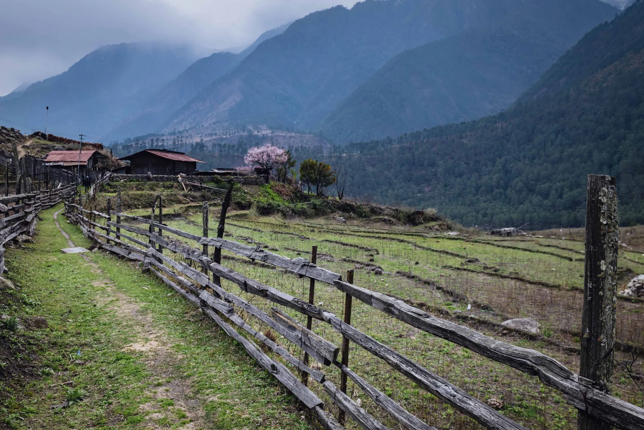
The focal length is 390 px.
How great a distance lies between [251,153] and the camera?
64.6 meters

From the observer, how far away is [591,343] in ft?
8.56

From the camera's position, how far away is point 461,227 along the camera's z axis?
44.0 meters

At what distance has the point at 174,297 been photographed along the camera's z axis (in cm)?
906

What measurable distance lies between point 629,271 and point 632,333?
1085 centimetres

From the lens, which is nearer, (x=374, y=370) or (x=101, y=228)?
(x=374, y=370)

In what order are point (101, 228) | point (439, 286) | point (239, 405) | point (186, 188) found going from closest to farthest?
point (239, 405) < point (439, 286) < point (101, 228) < point (186, 188)

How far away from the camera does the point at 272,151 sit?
6346 centimetres

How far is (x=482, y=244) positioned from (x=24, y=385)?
2727cm

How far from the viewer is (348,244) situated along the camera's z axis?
2267cm

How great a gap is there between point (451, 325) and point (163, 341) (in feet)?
16.9

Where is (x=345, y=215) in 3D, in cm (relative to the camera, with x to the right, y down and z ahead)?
(249, 0, 4373)

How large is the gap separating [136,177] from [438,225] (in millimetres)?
33252

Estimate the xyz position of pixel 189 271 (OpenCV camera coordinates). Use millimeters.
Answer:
(-3014, 1279, 8587)

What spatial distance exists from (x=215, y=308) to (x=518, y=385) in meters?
5.53

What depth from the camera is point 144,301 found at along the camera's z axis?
8.55 metres

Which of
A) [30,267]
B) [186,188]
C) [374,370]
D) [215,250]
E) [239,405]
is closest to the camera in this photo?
[239,405]

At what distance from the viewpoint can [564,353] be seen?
27.7 ft

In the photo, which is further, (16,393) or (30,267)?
(30,267)

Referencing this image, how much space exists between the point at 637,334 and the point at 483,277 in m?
6.16

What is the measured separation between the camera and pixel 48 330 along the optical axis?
623 cm

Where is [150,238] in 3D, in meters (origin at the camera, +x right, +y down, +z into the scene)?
(-5.54, 0.77, 12.06)

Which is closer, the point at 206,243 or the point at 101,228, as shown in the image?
the point at 206,243
